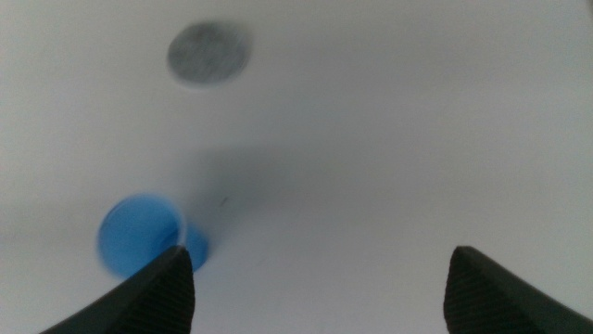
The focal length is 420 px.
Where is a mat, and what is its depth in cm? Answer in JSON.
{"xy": [208, 53], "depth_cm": 46.1}
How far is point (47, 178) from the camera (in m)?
0.434
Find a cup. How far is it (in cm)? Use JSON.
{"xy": [144, 235], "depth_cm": 35.6}
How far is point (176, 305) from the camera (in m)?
0.104
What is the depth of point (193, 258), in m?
0.358
